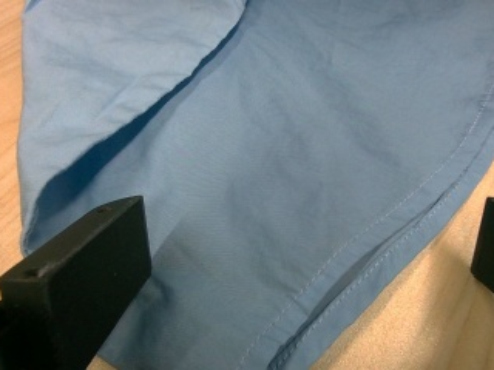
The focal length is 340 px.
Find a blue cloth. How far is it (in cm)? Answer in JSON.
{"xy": [300, 121], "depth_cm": 12.0}
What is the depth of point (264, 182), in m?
0.107
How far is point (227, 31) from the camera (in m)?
0.138
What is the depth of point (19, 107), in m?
0.123
